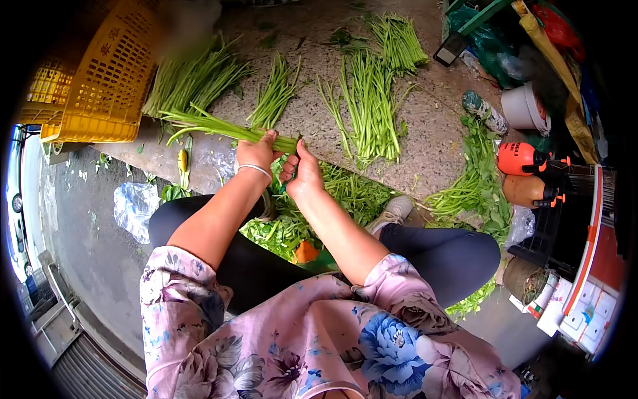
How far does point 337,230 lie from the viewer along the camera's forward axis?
12.76 inches

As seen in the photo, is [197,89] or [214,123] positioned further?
[197,89]

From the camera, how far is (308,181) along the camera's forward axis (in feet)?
1.130

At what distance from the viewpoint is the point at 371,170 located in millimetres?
569

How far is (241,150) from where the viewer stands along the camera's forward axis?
1.019 ft

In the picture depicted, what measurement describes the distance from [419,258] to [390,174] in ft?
0.863

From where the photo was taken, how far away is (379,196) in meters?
0.687

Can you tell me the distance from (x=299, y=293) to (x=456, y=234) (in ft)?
1.248

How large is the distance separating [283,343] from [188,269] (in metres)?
0.146

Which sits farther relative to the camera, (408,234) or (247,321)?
(408,234)

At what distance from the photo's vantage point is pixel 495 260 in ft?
1.089

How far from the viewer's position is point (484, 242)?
35.4 centimetres

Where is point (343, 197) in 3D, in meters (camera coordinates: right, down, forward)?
(0.067, -0.033, 0.586)

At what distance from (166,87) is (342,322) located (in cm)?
68.7

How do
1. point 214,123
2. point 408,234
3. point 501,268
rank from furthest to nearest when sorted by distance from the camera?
point 501,268 → point 408,234 → point 214,123

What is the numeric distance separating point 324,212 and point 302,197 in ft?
0.152

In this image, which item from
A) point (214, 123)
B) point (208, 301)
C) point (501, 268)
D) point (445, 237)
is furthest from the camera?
point (501, 268)

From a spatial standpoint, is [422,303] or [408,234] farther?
[408,234]

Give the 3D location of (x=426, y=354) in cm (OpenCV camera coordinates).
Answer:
(9.5, 13.0, 13.0)

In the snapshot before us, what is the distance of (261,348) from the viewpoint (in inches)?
6.40

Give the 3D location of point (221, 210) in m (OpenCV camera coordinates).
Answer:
(-0.134, 0.002, 0.255)

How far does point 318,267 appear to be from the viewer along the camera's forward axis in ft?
1.769

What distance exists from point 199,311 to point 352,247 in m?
0.239
